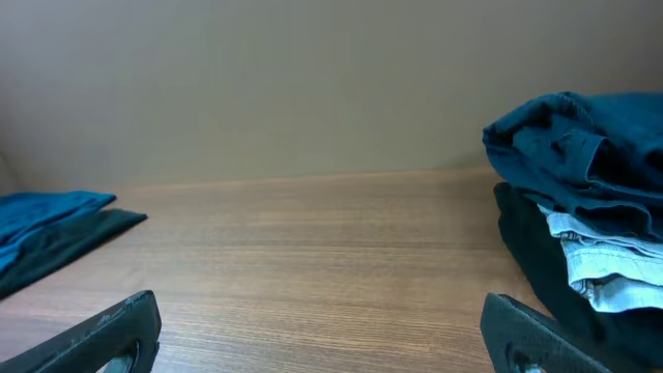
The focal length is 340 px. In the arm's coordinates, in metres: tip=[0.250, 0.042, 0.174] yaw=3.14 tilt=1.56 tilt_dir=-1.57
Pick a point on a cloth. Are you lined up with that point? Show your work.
Cloth: at (574, 146)
Where the gripper would land, going straight down: below the image
Offset right in the image ≈ 0.208 m
Offset up in the image ≈ 0.210 m
Image right, in the arm's axes = (cos(yaw), sin(yaw)) = (cos(3.14), sin(3.14)) = (-1.000, 0.002)
Image up, in the arm's axes = (-sin(yaw), cos(yaw)) = (-0.002, -1.000)
Move = offset right × image right + offset up × image up = 0.208 × (-1.000, 0.002) + 0.210 × (-0.002, -1.000) = (-0.208, -0.210) m
New position = tip + move = (0.250, 0.042) + (-0.208, -0.210) = (0.042, -0.168) m
Length of the move = √((-0.208)² + (-0.210)²) = 0.296 m
Lined up (within 0.02 m)? 0.296 ≥ 0.02, so no
